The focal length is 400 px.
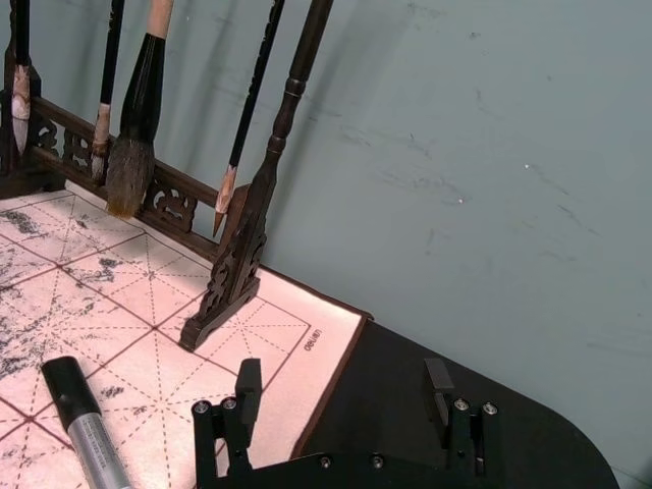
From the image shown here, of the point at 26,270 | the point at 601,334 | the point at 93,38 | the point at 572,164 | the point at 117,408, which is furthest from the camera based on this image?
the point at 93,38

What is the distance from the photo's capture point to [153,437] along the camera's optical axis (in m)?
0.238

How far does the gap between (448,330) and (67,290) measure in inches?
13.91

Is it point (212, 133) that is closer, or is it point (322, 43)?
point (322, 43)

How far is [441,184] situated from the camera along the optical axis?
0.376 meters

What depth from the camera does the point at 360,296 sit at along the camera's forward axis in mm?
436

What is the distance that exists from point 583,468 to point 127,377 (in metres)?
0.361

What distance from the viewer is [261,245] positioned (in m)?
0.345

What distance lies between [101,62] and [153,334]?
1.035ft

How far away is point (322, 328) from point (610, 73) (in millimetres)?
320

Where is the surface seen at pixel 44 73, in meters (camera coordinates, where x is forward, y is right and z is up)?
(0.456, -0.320, 0.196)

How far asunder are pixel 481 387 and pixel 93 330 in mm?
337

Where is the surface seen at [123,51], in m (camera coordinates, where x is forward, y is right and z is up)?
(0.421, -0.211, 0.205)

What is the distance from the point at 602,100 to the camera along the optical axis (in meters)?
0.321

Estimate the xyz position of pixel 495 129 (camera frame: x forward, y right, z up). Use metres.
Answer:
(0.349, 0.150, 0.100)

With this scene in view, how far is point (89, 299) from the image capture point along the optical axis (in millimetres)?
313

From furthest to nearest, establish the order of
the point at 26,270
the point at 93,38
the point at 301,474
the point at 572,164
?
1. the point at 93,38
2. the point at 572,164
3. the point at 26,270
4. the point at 301,474

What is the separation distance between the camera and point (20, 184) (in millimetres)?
388

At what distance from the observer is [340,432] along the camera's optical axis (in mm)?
283

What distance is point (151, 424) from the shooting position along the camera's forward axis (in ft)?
0.802

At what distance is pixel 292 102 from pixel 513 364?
0.342 metres
